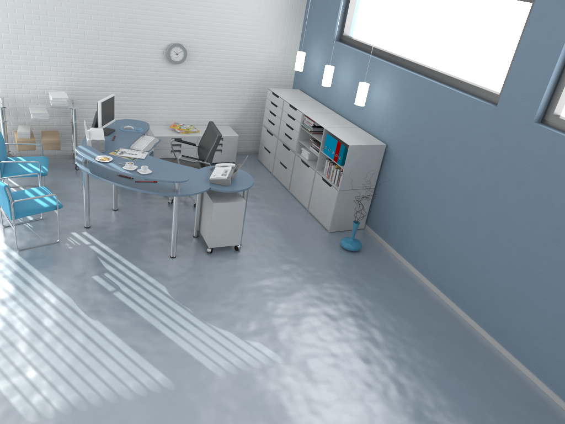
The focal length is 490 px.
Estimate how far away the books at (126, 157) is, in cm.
527.7
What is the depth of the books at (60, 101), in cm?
613.7
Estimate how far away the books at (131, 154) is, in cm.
531.2
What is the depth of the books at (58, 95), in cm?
610.2
